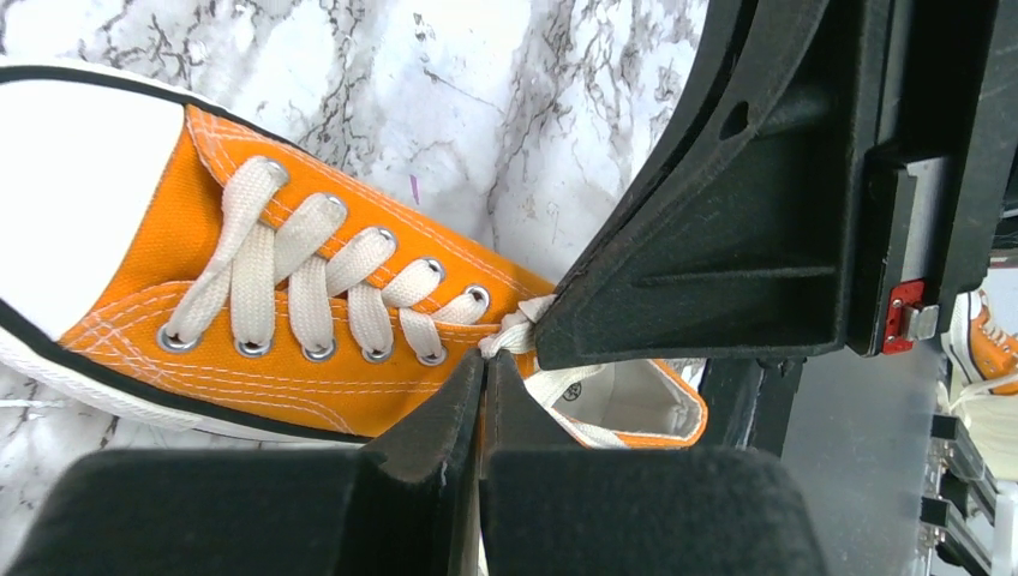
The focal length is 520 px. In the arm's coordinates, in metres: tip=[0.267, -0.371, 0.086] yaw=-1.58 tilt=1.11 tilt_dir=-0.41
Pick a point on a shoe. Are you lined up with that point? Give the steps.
Shoe: at (238, 300)
Going straight down, the gripper lands at: (385, 356)
Error right in the picture ≈ -0.061 m
Error up in the picture ≈ 0.015 m
Picture right, in the arm's axes = (cos(yaw), sin(yaw)) = (cos(-1.58), sin(-1.58)) = (-0.009, -1.000)
Picture up, in the arm's axes = (-sin(yaw), cos(yaw)) = (1.000, -0.009)
Move = error right * picture right + error up * picture up = -0.061 * (-0.009, -1.000) + 0.015 * (1.000, -0.009) = (0.016, 0.061) m
Target = tip + move = (0.267, -0.371) + (0.016, 0.061) = (0.283, -0.310) m
Length of the move = sqrt(0.016^2 + 0.061^2) = 0.063 m
Lined up (within 0.02 m)? 0.063 >= 0.02, so no
